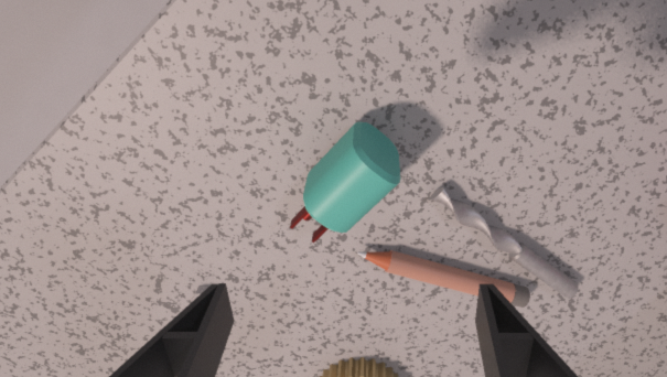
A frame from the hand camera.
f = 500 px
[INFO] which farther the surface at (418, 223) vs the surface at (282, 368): surface at (282, 368)
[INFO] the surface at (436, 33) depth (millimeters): 211
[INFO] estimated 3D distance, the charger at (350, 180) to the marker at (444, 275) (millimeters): 96
